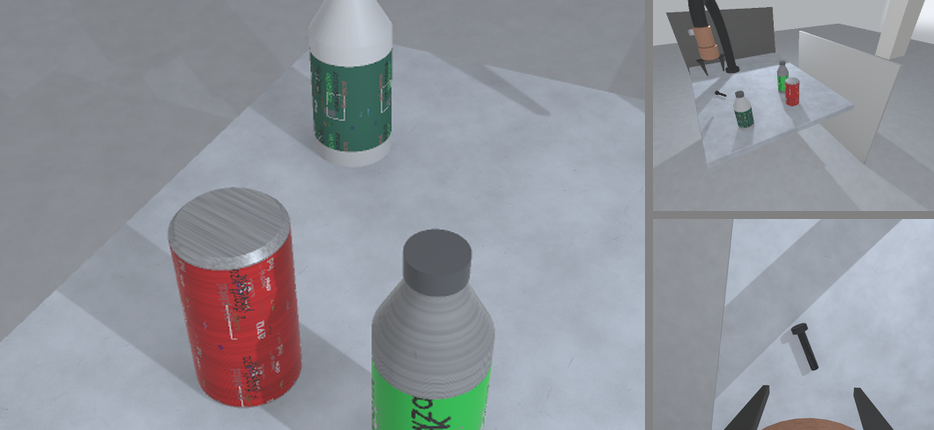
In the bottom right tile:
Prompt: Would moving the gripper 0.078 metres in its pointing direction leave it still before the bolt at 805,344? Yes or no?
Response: yes

